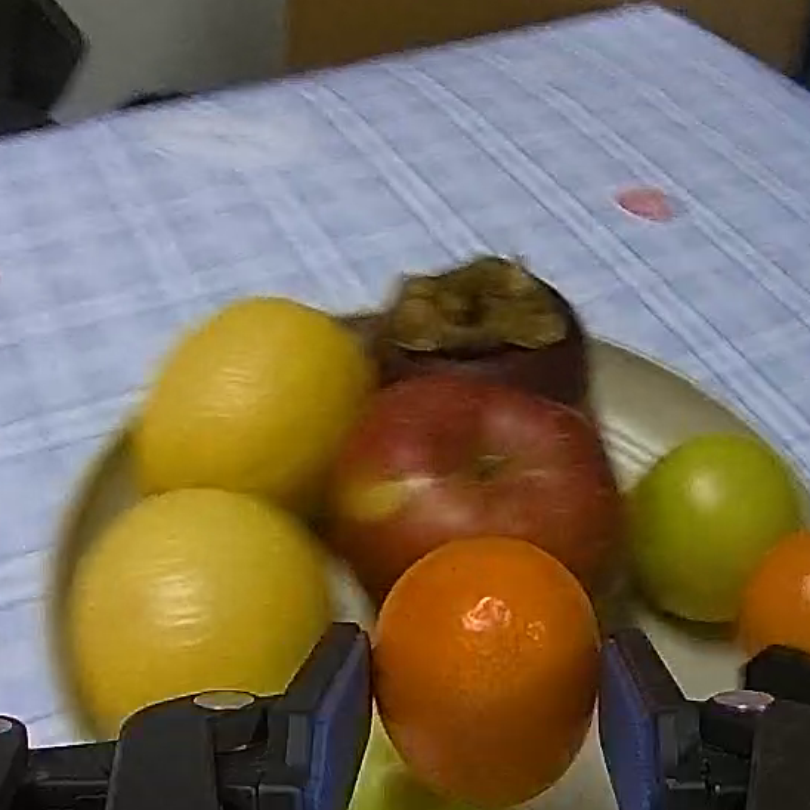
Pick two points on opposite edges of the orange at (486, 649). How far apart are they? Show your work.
Actual span ≈ 3.7 cm
Edge pixels: (486, 537), (486, 806)
Apparent span = 806 - 537 = 269 px
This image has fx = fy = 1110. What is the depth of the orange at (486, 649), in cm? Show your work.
Depth = focal length × actual span / apparent span = 1110 × 3.7 / 269 = 15.3 cm
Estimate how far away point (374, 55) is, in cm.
64.4
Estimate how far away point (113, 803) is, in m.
0.08
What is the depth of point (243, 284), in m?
0.36
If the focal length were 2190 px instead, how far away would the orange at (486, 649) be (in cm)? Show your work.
Depth = focal length × actual span / apparent span = 2190 × 3.7 / 269 = 30.1 cm
